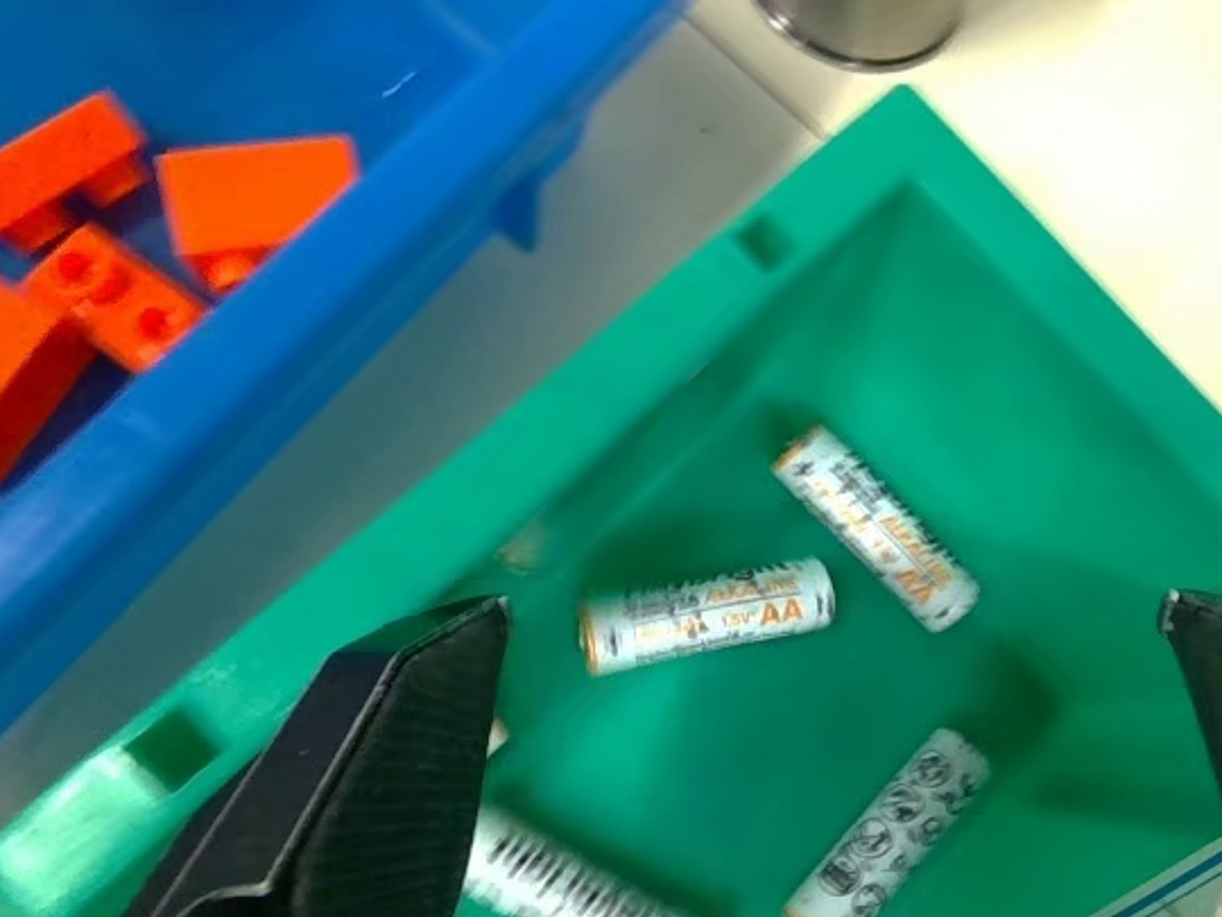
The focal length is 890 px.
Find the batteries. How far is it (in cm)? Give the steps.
Location: (711, 616)
Edge pixels: (579, 641), (834, 588)
Apparent size = sqrt((834 - 579)^2 + (641 - 588)^2) = 260 px
Physical size: about 5.7 cm
Depth = focal length * physical size / apparent size = 890 * 5.7 / 260 = 19.5 cm
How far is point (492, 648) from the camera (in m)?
0.093
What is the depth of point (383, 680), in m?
0.071
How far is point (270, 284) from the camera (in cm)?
11.7
